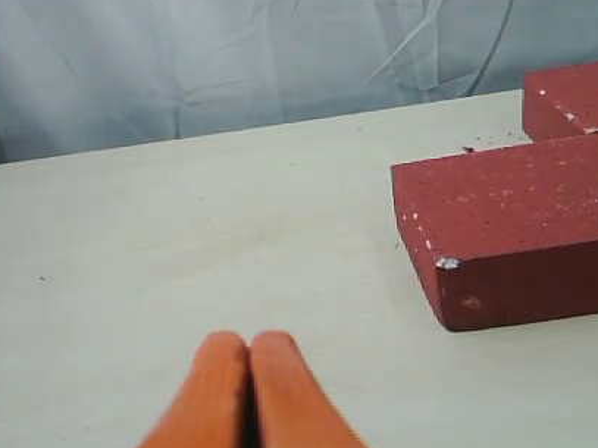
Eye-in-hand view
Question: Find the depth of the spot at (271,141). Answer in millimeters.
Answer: 650mm

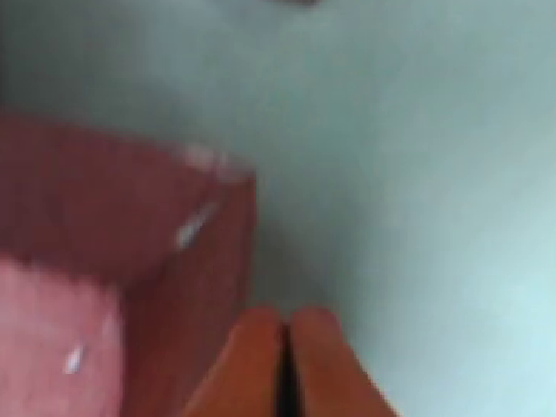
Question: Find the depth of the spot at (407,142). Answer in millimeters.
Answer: 194mm

